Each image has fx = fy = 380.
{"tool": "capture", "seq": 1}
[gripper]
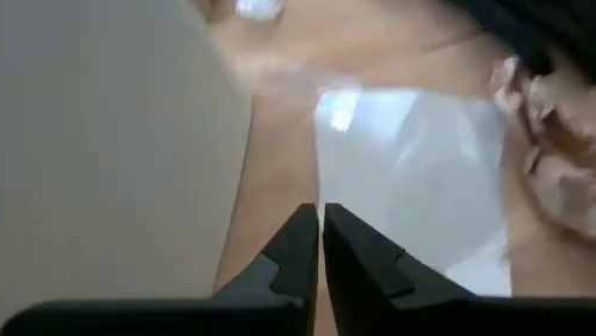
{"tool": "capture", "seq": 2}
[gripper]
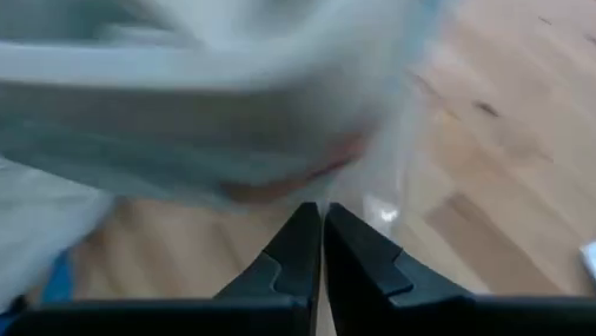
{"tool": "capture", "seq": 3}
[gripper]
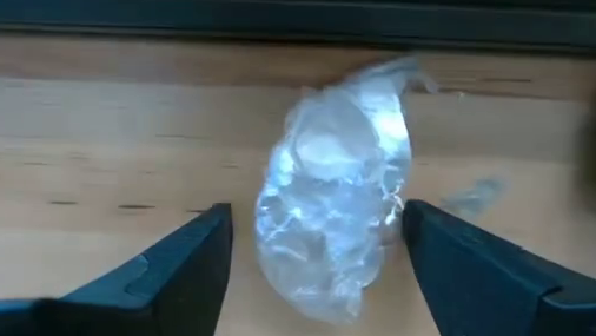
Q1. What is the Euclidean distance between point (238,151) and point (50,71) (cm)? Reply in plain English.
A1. approx 5.4 cm

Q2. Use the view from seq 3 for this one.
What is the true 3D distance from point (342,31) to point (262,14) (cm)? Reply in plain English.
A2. About 1.9 cm.

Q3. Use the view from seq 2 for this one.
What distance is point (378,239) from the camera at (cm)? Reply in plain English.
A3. Point (378,239) sits about 8.1 cm away.

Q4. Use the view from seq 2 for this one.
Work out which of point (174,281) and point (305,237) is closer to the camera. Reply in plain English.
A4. Point (305,237) is nearer.

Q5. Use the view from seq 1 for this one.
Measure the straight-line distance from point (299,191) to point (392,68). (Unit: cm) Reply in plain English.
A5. I'd say 10.5 cm.

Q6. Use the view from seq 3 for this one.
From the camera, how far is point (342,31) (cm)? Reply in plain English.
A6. It's about 9.0 cm away.

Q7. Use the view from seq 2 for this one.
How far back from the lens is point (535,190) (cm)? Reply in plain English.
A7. Roughly 33.6 cm.

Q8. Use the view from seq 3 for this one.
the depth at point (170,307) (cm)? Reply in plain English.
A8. Roughly 6.2 cm.

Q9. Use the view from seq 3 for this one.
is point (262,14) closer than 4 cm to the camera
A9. No.

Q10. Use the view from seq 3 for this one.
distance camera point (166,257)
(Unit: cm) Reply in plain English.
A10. The camera is 7.1 cm from point (166,257).

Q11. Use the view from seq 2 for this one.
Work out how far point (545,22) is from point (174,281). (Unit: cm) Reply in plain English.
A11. My estimate is 45.1 cm.

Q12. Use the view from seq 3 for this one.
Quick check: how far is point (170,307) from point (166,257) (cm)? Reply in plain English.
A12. Roughly 1.1 cm.

